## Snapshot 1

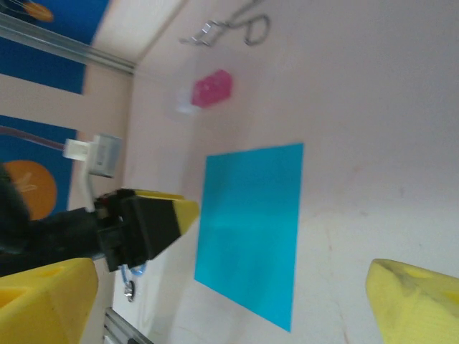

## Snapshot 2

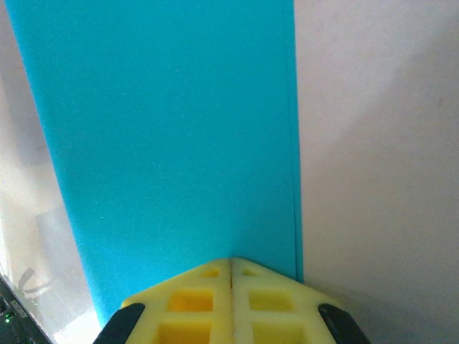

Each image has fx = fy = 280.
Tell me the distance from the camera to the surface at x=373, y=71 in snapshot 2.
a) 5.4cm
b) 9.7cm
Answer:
a
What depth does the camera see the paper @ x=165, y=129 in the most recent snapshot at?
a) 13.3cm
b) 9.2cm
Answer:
b
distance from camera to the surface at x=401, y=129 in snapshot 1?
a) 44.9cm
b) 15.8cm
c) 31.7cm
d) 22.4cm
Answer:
d
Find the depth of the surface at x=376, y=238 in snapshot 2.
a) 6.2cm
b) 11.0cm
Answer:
a
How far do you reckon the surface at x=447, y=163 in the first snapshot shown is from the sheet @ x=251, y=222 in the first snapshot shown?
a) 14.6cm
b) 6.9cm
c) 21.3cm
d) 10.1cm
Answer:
c
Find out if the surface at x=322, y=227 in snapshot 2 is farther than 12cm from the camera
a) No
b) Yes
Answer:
a
